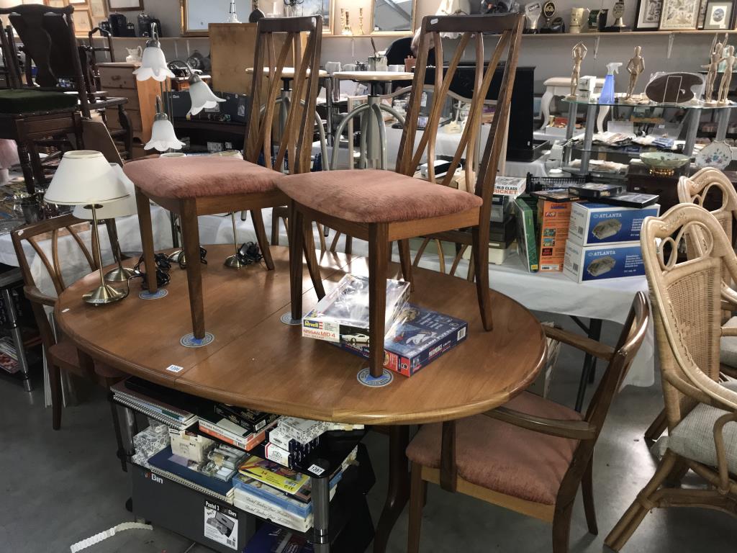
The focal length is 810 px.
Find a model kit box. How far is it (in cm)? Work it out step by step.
Location: (416, 339)
Opposite edges: (343, 348), (467, 325)
Apparent size = √((467 - 343)² + (348 - 325)²) = 126 px
Actual size ≈ 32.6 cm
Distance from the camera = focal length × actual size / apparent size = 810 × 32.6 / 126 = 209.6 cm
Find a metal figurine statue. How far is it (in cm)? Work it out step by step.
Location: (577, 62)
Opposite edges: (572, 96), (581, 42)
Apparent size = √((581 - 572)² + (96 - 42)²) = 55 px
Actual size ≈ 24.8 cm
Distance from the camera = focal length × actual size / apparent size = 810 × 24.8 / 55 = 365.2 cm
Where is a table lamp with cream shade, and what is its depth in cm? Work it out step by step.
Location: (93, 195)
Opposite edges: (79, 150), (106, 303)
Apparent size = √((106 - 79)² + (303 - 150)²) = 155 px
Actual size ≈ 43.9 cm
Distance from the camera = focal length × actual size / apparent size = 810 × 43.9 / 155 = 229.4 cm
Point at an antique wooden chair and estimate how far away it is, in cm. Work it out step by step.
Location: (405, 194)
Opposite edges: (296, 317), (512, 14)
Apparent size = √((512 - 296)² + (317 - 14)²) = 372 px
Actual size ≈ 95.7 cm
Distance from the camera = focal length × actual size / apparent size = 810 × 95.7 / 372 = 208.4 cm
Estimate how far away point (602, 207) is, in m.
2.665
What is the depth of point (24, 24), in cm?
405.7
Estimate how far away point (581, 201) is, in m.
2.733
